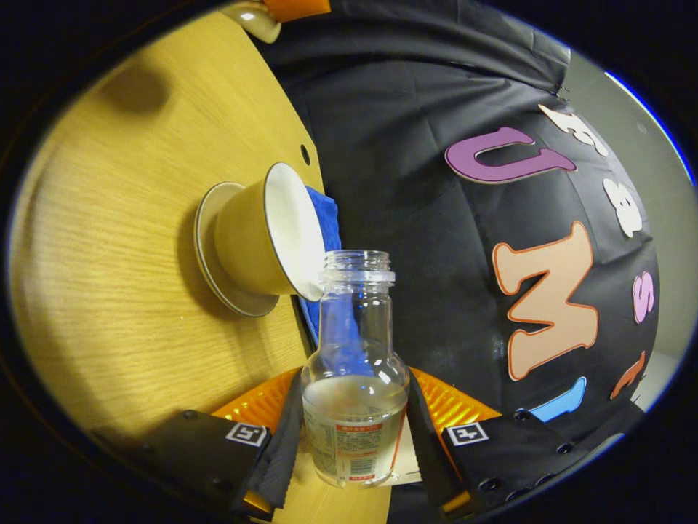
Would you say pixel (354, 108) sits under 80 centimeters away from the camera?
yes
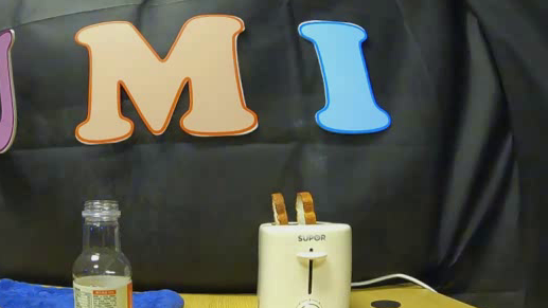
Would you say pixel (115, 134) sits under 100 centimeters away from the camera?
yes
